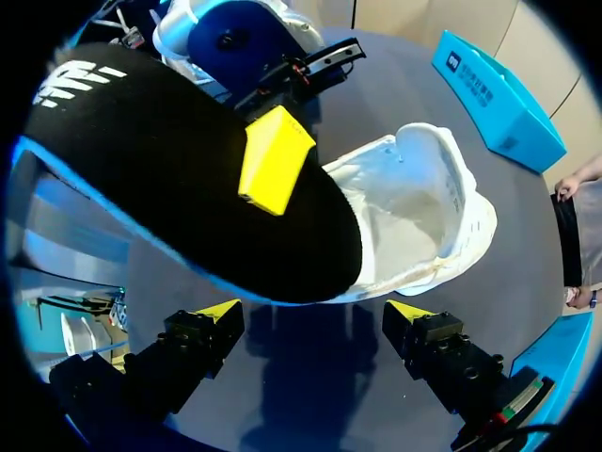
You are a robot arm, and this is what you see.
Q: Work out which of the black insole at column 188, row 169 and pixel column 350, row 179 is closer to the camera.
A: black insole at column 188, row 169
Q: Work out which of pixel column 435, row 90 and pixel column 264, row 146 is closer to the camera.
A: pixel column 264, row 146
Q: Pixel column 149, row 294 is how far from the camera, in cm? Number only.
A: 19.0
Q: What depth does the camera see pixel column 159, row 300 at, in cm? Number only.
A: 18.9
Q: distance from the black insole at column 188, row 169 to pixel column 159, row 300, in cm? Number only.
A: 24.2
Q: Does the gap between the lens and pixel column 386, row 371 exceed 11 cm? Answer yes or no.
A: yes
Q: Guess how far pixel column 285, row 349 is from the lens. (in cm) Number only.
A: 17.9
